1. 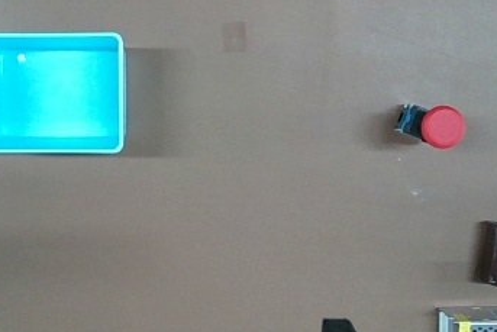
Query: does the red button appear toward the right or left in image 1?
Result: right
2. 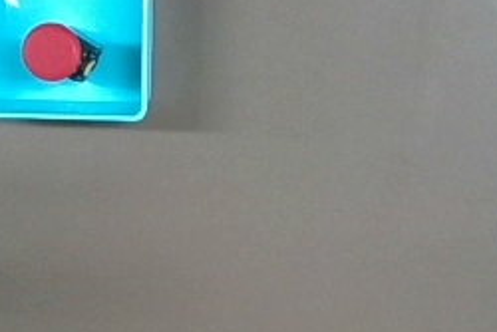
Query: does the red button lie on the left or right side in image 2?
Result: left
